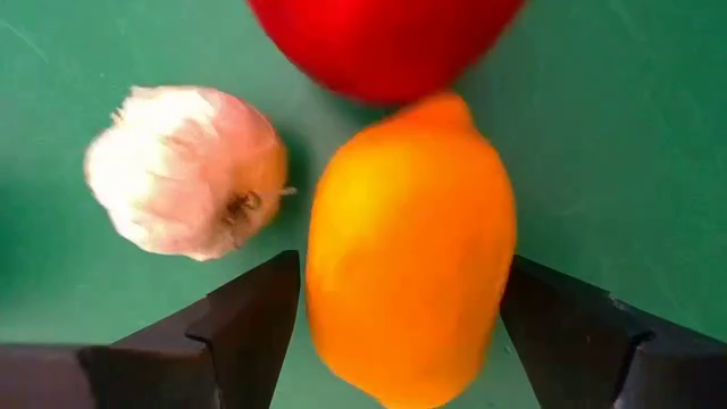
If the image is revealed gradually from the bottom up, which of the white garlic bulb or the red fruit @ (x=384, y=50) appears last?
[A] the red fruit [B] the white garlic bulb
A
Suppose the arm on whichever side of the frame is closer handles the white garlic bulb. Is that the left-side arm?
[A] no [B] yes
B
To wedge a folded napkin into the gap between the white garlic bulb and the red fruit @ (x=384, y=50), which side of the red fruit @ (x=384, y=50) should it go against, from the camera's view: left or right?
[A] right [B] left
B
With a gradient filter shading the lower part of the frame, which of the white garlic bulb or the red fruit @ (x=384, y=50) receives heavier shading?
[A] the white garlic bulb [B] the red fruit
A
